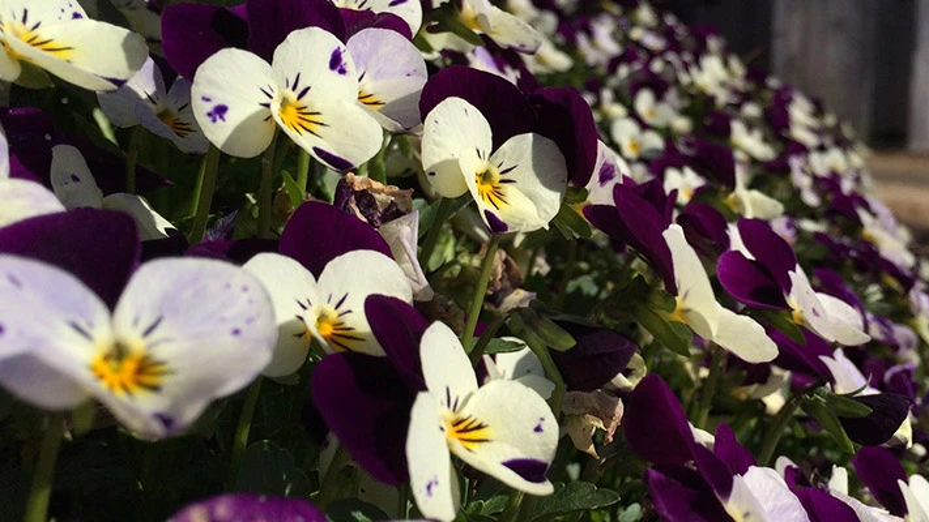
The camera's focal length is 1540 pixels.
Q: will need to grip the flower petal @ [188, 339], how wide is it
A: 0.022 meters
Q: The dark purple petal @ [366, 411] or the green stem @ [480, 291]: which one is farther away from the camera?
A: The green stem
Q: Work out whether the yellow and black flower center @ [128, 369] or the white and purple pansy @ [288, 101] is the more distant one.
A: The white and purple pansy
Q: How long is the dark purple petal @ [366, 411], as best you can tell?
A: 0.023 meters
